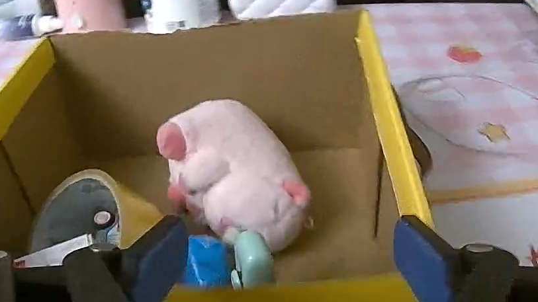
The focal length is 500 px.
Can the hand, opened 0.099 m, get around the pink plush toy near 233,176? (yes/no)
Yes.
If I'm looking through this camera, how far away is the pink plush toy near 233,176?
29.5 cm.
